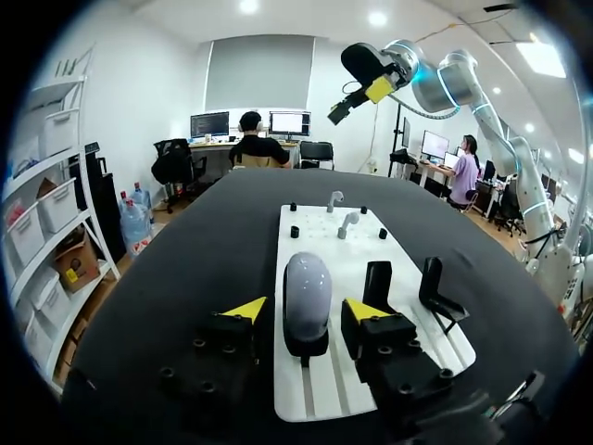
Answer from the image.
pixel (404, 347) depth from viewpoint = 6.1 centimeters
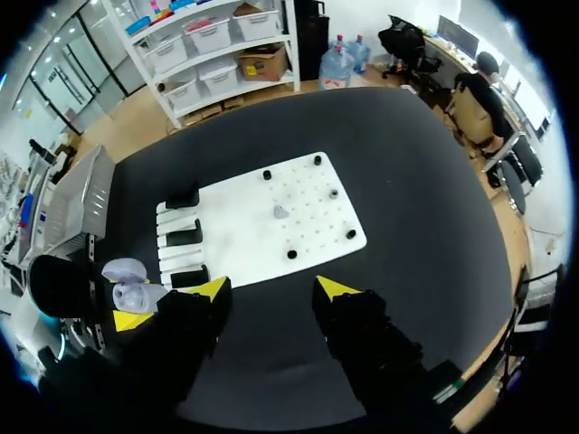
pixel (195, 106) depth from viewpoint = 133.9 centimeters
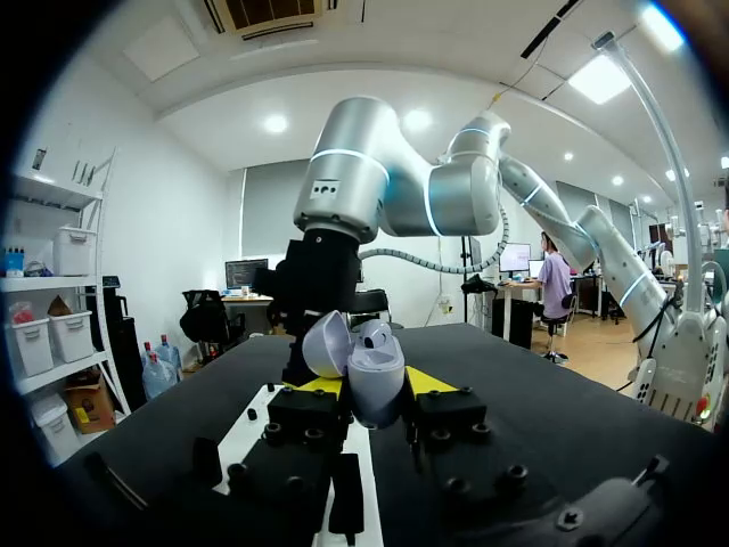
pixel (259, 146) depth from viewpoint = 226.3 centimeters
